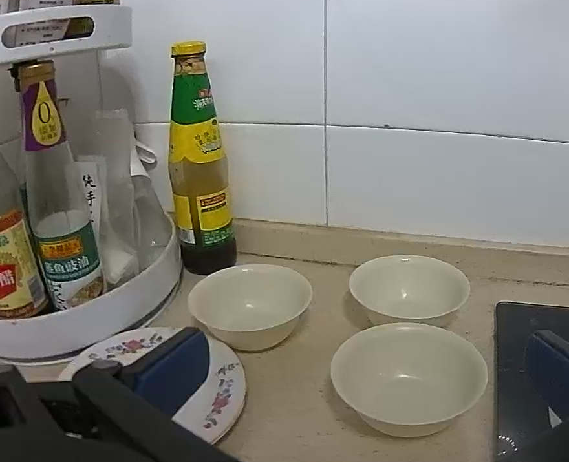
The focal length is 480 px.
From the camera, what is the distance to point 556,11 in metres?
0.395

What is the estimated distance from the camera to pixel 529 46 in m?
0.421

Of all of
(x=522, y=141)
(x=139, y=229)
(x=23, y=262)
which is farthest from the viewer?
(x=139, y=229)

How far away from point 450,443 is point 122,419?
1.023 feet

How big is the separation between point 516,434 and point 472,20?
15.50 inches

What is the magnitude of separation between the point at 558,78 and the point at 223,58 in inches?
14.96

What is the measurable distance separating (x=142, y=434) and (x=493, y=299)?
484mm

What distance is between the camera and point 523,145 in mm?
464

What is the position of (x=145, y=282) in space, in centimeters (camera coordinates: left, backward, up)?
(14.0, -46.7, -5.1)

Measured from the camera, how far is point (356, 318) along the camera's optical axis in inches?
18.81

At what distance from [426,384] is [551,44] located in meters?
0.358

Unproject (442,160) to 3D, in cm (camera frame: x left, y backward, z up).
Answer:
(-17.2, -50.4, 7.8)

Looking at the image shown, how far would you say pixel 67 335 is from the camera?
0.417 meters

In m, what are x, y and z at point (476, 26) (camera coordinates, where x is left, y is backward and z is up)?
(-0.191, -0.434, 0.211)

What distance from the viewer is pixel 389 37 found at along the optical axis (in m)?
0.471

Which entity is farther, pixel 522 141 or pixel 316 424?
pixel 522 141

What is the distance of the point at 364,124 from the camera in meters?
0.521

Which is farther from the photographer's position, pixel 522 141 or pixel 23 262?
pixel 522 141

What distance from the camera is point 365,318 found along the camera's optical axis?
47.6cm

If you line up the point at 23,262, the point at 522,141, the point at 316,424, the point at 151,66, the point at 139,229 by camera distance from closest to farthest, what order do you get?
the point at 316,424 → the point at 23,262 → the point at 522,141 → the point at 139,229 → the point at 151,66

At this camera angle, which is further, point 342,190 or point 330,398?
point 342,190

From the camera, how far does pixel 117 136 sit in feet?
1.487
